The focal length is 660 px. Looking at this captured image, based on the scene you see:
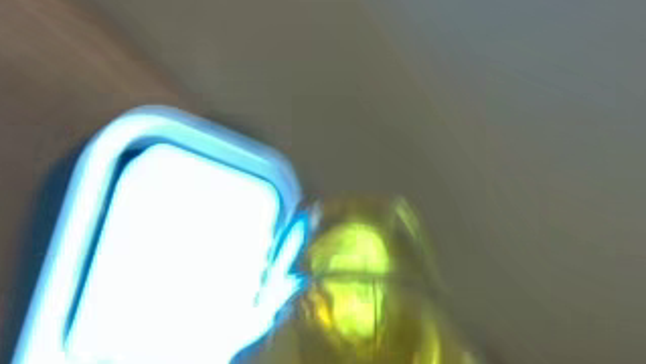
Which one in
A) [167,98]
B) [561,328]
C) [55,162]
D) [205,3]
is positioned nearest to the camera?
[205,3]

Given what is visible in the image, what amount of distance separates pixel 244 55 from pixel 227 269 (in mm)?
96

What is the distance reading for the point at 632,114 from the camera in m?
0.255

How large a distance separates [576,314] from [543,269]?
1.84 inches

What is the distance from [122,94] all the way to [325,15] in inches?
5.03

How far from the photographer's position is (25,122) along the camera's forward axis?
0.310 metres

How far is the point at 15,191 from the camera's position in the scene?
29.7 cm

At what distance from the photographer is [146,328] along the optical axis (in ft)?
0.804

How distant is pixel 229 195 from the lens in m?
0.277

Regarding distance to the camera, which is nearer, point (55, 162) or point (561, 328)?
point (55, 162)

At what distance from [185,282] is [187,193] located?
0.115 ft

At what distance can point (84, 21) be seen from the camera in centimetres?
31.5

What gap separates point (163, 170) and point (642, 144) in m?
0.193

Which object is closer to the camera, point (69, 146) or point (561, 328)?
point (69, 146)

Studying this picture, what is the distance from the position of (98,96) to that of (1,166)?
0.063 meters

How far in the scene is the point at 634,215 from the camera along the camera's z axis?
29.8 cm

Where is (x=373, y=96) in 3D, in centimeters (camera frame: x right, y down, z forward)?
(2.3, -3.7, 29.1)

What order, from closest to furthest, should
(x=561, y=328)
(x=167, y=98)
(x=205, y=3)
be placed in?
(x=205, y=3) → (x=167, y=98) → (x=561, y=328)

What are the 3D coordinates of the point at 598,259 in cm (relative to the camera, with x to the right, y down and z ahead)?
(14.2, 4.0, 33.1)

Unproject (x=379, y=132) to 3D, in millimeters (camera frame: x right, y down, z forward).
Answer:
(27, -23, 307)

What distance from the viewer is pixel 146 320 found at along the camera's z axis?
0.804 feet

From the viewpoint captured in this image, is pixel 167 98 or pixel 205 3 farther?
pixel 167 98

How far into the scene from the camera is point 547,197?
0.306m
